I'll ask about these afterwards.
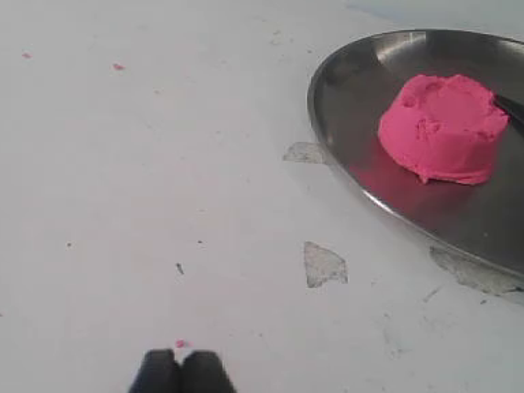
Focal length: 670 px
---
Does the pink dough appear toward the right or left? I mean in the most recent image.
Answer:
right
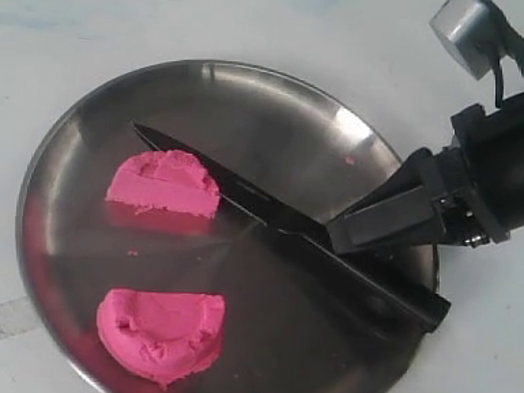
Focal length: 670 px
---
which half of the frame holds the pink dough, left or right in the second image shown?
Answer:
left
